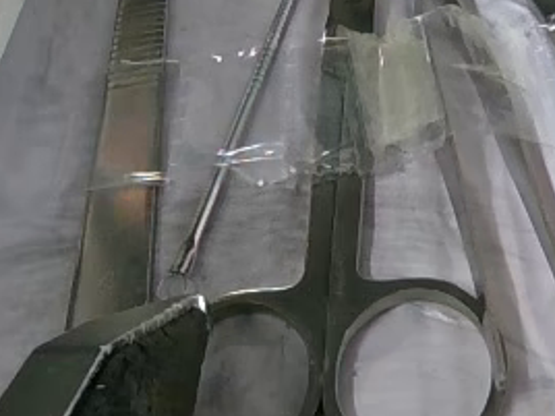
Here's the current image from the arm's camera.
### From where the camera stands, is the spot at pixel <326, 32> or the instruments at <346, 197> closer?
The instruments at <346, 197>.

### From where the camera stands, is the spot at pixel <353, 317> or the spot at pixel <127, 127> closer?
The spot at pixel <353, 317>.

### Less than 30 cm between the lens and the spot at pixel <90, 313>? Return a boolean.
True

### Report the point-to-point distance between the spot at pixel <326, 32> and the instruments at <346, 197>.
4.0 cm.

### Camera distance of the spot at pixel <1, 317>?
11.2 cm.

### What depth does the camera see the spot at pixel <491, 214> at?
11.3 cm.

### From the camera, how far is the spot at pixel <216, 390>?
10.2 cm.

